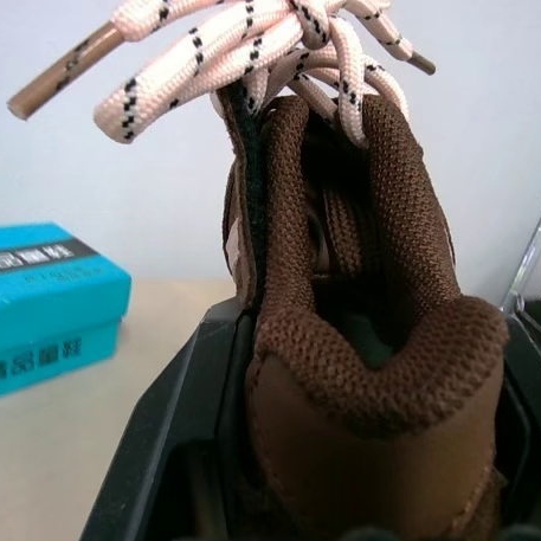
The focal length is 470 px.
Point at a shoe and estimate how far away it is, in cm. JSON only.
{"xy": [334, 283], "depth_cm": 8.7}
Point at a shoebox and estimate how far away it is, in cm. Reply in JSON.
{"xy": [29, 304], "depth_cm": 34.3}
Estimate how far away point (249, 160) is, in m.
0.08
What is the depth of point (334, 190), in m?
0.09
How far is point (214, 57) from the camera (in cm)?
7.2
